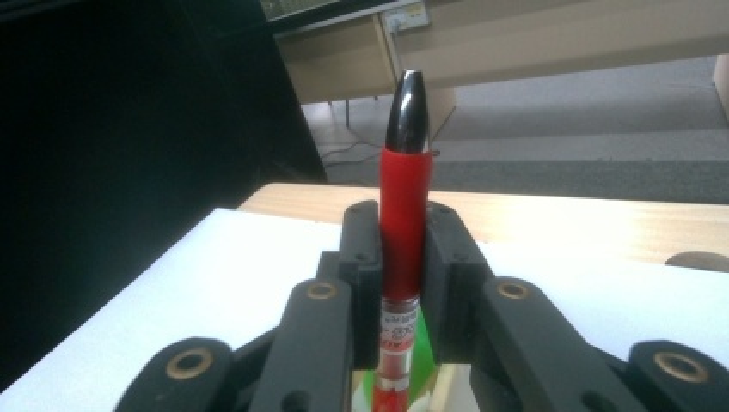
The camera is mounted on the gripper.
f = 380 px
- the red pen located at [404, 224] depth value: 87 mm
- depth offset the surface at [592, 35] relative to the surface at [530, 206]: 921 mm
- depth reading for the surface at [43, 146]: 979 mm
- real distance the red pen located at [404, 224] to the surface at [399, 146]: 18 mm
- spatial distance the surface at [456, 115] to the surface at [592, 35]: 888 mm
- estimated depth of the surface at [346, 79]: 1796 mm
- depth reading for the surface at [399, 146]: 83 mm
- sensor-to-surface at [590, 52] distance: 1338 mm
